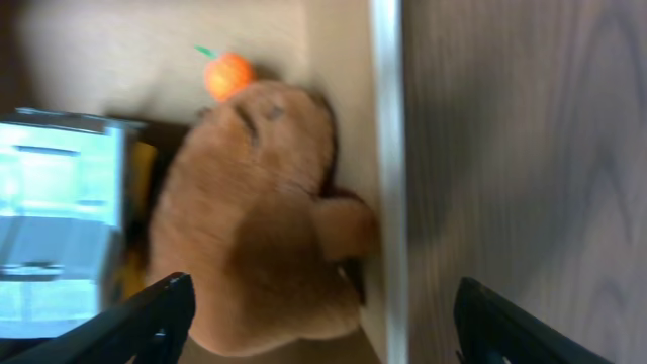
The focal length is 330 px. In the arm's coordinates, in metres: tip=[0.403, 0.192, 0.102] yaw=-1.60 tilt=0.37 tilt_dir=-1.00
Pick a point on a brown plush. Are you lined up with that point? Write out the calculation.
Brown plush: at (248, 232)
Going straight down, the gripper lands at: (295, 255)
Gap right in the picture ~ -0.017 m
Gap up in the picture ~ 0.009 m
Picture right, in the arm's axes = (cos(yaw), sin(yaw)) = (cos(-1.60), sin(-1.60)) = (-0.029, -1.000)
Picture up, in the arm's axes = (-sin(yaw), cos(yaw)) = (1.000, -0.029)
Move = gap right * picture right + gap up * picture up = -0.017 * (-0.029, -1.000) + 0.009 * (1.000, -0.029) = (0.009, 0.017) m
New position = tip + move = (0.403, 0.192) + (0.009, 0.017) = (0.412, 0.209) m
Distance to move = sqrt(0.009**2 + 0.017**2) = 0.019 m
Lined up (within 0.02 m)? 0.019 < 0.02, so yes
